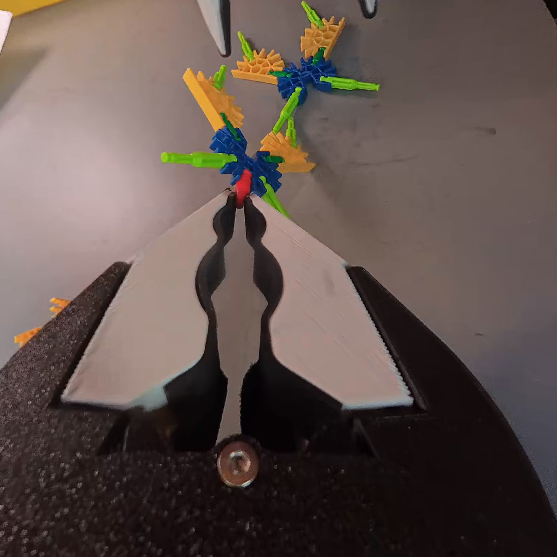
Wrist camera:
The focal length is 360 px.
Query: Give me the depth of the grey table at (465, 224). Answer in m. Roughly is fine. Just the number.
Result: 0.18
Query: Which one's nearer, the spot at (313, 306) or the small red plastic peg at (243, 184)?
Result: spot at (313, 306)
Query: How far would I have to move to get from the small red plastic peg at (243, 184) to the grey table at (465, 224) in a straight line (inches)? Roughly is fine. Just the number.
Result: 4
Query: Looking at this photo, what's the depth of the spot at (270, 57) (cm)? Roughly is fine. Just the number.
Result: 23
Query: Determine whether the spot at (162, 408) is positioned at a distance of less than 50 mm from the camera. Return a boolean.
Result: false
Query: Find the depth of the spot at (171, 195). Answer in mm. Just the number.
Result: 222
